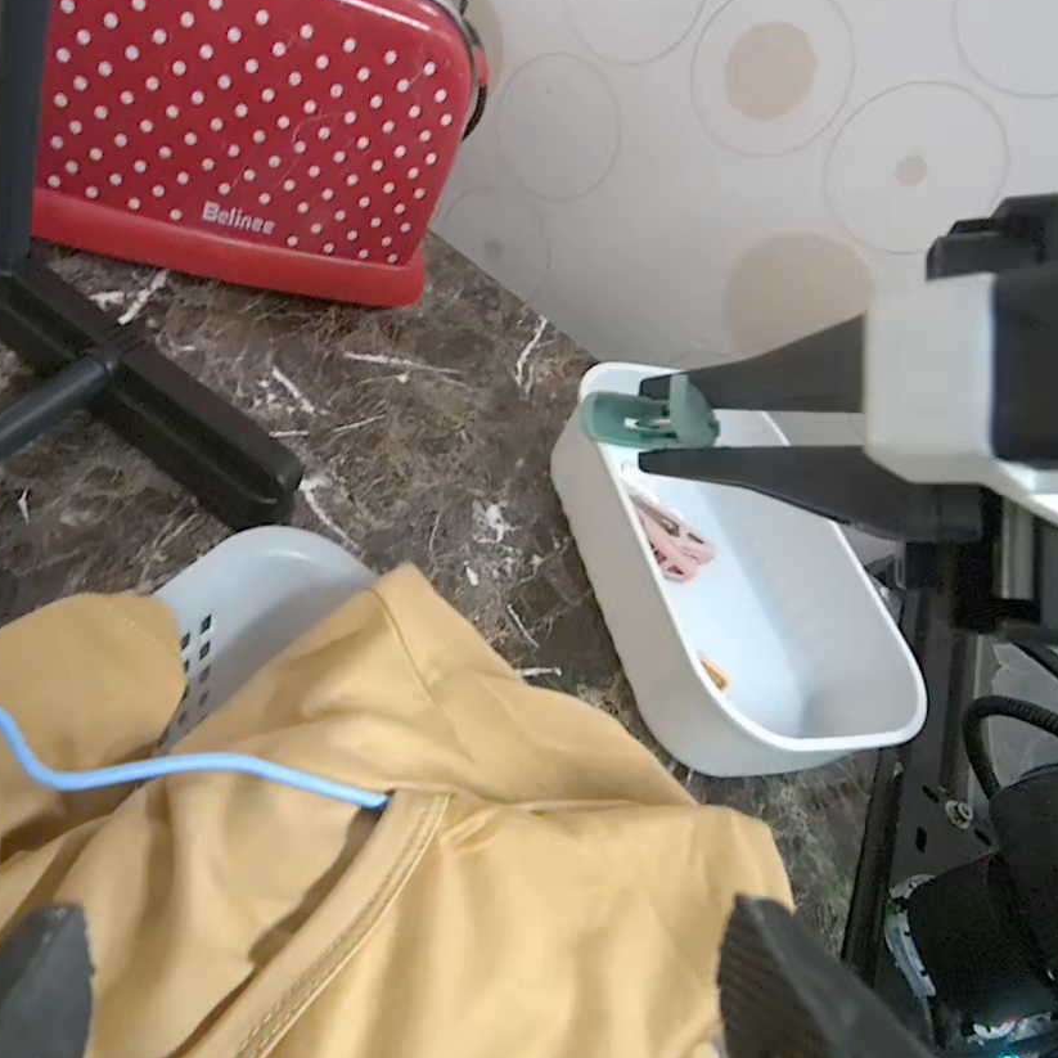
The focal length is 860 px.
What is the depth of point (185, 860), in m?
0.199
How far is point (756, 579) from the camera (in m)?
0.571
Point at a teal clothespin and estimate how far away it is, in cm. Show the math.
Pixel: (622, 418)
Edges: (581, 414), (712, 410)
Apparent size = √((712 − 581)² + (414 − 410)²) = 131 px
True size ≈ 3.7 cm
Distance = focal length × true size ÷ apparent size = 860 × 3.7 ÷ 131 = 24.3 cm
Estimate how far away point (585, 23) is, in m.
0.638
